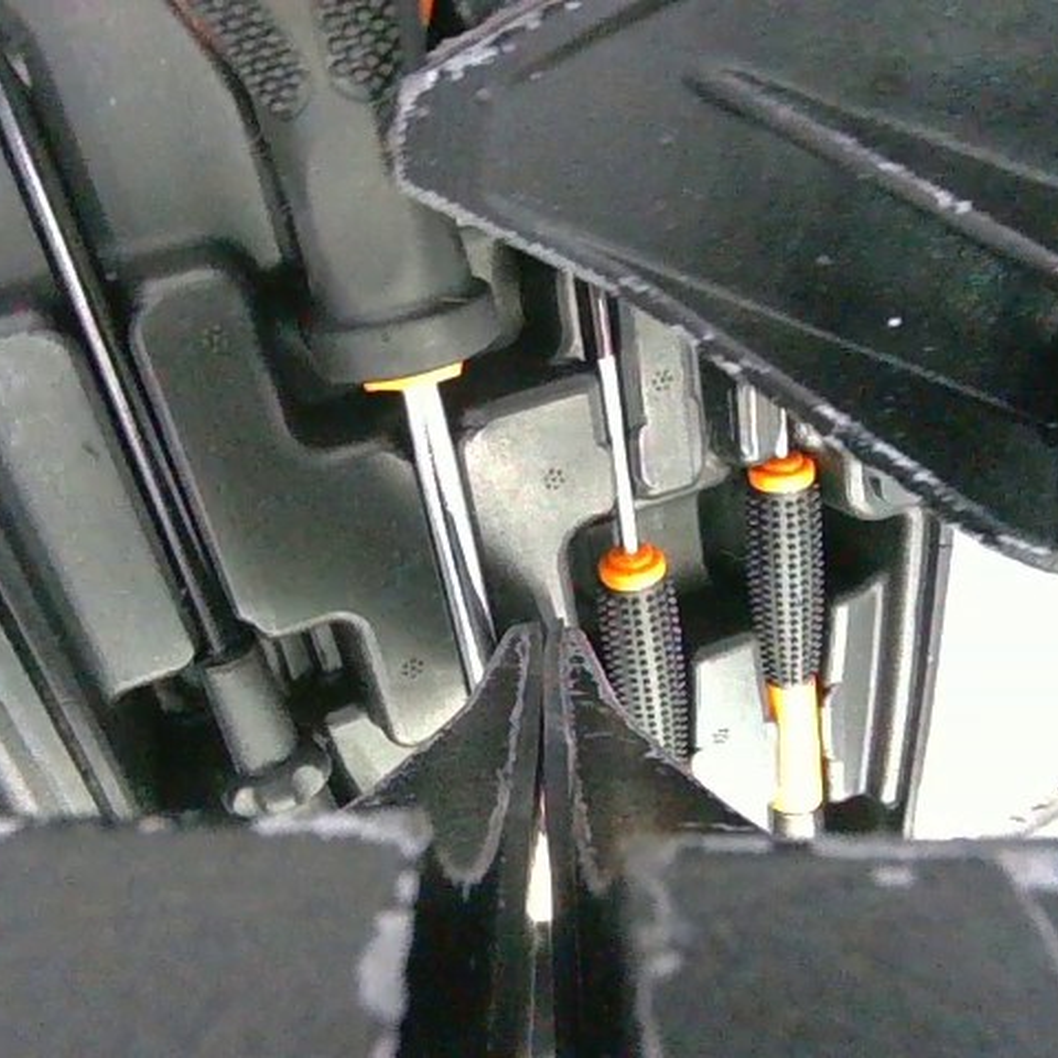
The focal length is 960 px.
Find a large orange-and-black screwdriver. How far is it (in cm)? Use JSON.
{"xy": [316, 56], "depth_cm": 10.2}
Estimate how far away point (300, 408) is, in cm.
12.9
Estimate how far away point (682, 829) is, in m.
0.076
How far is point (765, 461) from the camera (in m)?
0.162
